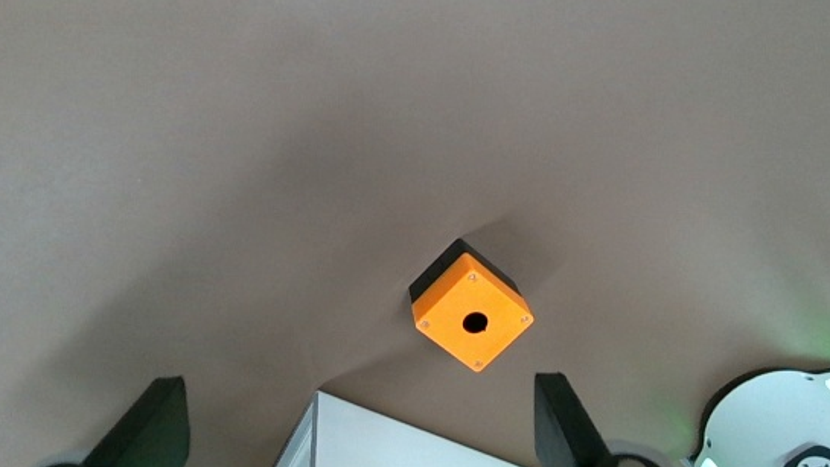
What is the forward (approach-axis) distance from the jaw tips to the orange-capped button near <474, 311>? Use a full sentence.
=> In the gripper's forward direction, the gap from the tips to the orange-capped button near <474, 311> measures 32.2 centimeters.
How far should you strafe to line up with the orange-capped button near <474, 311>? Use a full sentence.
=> The lateral shift required before the jaws line up with the orange-capped button near <474, 311> is 7.7 centimeters right.
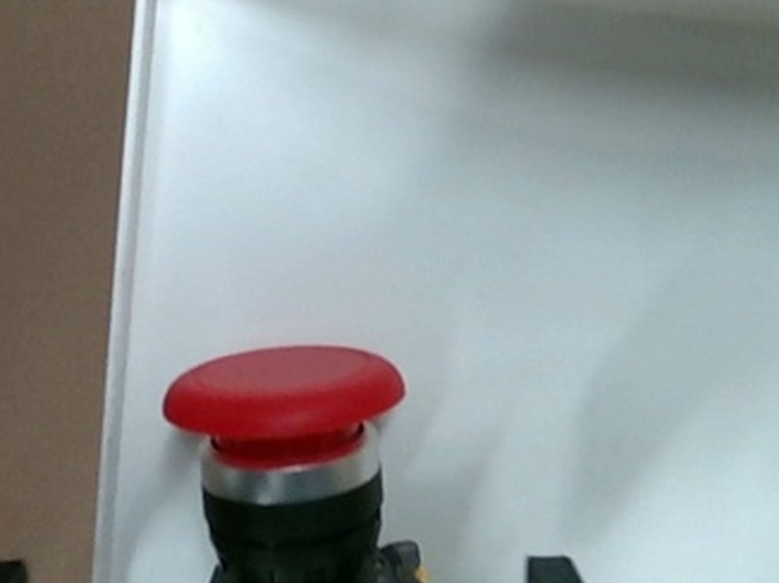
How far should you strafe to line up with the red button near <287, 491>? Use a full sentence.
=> The lateral shift required before the jaws line up with the red button near <287, 491> is 0.3 centimeters right.
